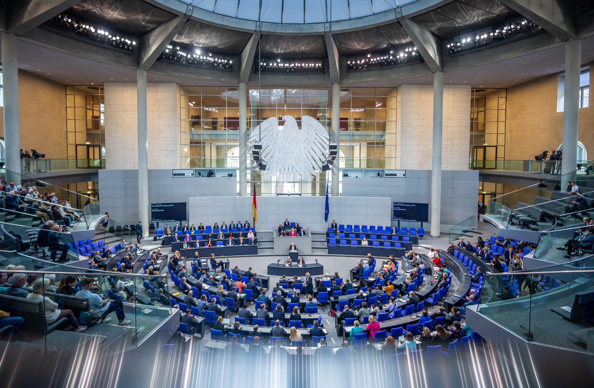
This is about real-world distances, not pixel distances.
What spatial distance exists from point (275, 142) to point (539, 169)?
14250mm

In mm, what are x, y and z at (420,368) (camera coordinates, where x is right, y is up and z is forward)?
(2370, -3331, 6949)

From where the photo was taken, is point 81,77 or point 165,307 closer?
point 165,307

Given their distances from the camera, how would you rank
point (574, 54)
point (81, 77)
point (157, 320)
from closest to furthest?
point (157, 320), point (574, 54), point (81, 77)

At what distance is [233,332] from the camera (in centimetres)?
877

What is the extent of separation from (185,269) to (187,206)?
9.93 metres

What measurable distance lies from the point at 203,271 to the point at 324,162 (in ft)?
19.7

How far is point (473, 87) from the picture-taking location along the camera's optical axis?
80.8ft

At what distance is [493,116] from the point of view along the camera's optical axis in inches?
1037

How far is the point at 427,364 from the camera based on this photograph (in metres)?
7.05

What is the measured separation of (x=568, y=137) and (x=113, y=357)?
1781cm

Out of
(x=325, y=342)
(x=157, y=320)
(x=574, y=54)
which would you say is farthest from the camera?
(x=574, y=54)

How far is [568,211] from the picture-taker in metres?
11.5

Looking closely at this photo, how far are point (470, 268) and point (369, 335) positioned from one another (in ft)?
26.7

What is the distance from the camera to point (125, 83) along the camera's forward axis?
22.6m

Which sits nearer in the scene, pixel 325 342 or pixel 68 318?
pixel 68 318

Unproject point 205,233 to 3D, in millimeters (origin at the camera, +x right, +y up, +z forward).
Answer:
(-4743, -2066, 18906)

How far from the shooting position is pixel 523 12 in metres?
14.2

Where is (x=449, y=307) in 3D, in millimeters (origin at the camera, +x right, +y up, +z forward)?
(4418, -3275, 10500)

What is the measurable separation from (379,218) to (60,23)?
18.9m

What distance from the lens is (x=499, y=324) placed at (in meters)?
6.05

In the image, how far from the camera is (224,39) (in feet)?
68.5

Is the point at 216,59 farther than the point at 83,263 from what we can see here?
Yes
